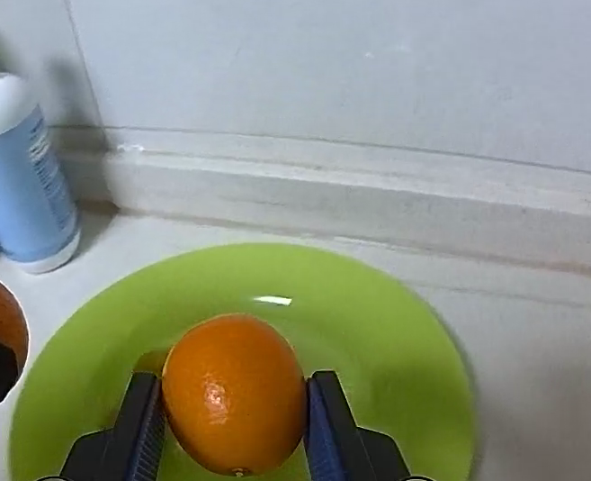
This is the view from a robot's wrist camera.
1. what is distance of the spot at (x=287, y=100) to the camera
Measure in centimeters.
32.3 centimeters.
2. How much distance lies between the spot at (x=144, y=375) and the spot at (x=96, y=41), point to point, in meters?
0.281 meters.
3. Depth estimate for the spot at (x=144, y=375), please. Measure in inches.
4.5 inches.
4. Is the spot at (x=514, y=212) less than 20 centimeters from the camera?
Nope.
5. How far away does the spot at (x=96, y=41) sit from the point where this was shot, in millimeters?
326 millimeters.
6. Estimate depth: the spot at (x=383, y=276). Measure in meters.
0.303 meters.
